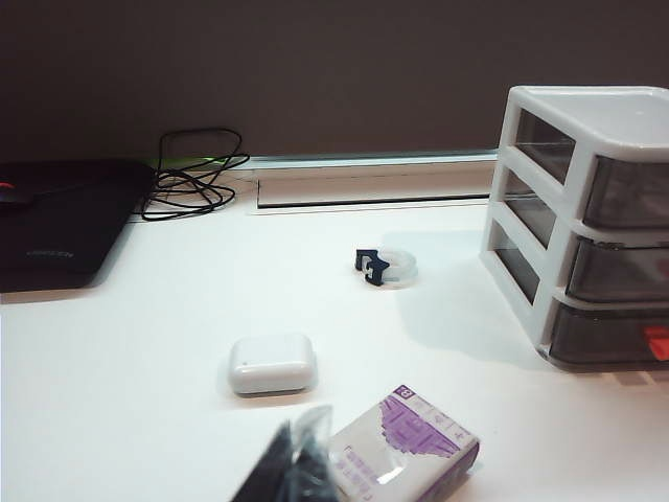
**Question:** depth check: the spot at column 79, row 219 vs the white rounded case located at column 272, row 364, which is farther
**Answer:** the spot at column 79, row 219

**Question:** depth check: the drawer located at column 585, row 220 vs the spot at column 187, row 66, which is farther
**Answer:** the spot at column 187, row 66

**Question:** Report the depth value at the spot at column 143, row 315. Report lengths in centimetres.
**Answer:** 37.2 centimetres

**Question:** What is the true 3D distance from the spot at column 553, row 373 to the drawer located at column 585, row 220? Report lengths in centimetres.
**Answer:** 11.0 centimetres

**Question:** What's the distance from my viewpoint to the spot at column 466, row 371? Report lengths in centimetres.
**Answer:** 32.5 centimetres

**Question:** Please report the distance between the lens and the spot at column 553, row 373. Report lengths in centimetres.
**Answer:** 32.4 centimetres

